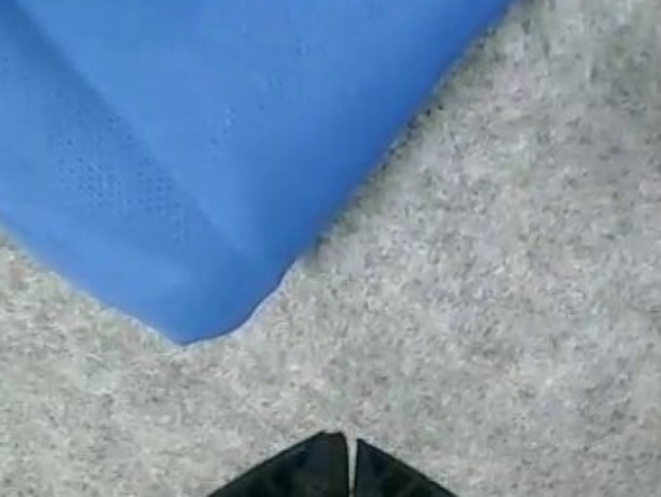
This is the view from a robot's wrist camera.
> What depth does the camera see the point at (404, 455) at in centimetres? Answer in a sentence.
It's about 22.4 centimeters away.
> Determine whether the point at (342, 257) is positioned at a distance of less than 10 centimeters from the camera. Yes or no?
no
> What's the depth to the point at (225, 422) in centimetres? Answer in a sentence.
I'd estimate 22.5 centimeters.
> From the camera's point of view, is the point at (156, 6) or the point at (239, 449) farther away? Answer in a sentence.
The point at (239, 449) is the more distant one.
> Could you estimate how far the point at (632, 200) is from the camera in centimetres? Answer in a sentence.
It's roughly 19.4 centimeters from the lens.
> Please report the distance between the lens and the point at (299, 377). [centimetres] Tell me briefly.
About 21.9 centimeters from the camera.
